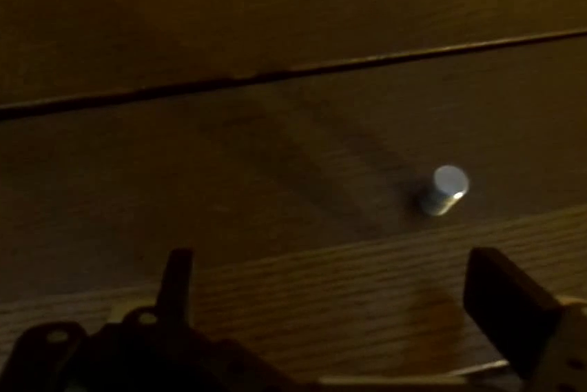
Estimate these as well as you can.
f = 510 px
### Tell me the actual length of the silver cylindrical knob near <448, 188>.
1.9 cm

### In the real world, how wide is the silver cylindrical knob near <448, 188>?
1.1 cm

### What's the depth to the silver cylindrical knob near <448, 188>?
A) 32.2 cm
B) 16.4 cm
B

